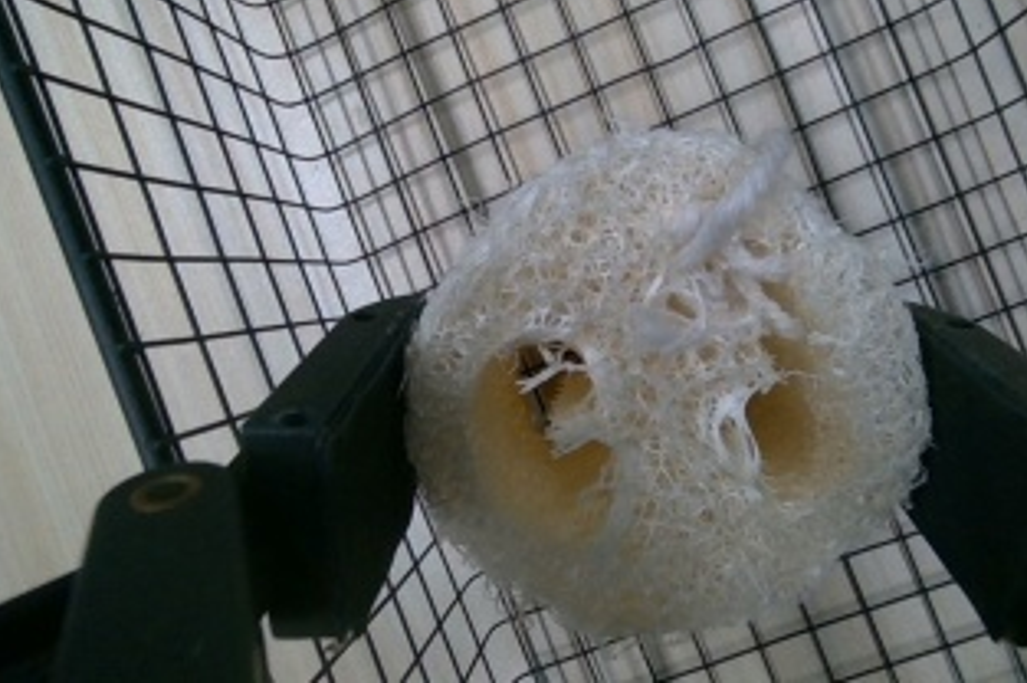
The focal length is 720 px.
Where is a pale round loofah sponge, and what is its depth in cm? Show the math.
Pixel: (670, 405)
Endpoints: (474, 557), (840, 233)
Apparent size = sqrt((840 - 474)^2 + (557 - 233)^2) = 489 px
Actual size ≈ 5.0 cm
Distance = focal length * actual size / apparent size = 720 * 5.0 / 489 = 7.4 cm
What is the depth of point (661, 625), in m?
0.075
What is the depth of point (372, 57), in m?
0.169
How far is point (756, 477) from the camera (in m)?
0.072
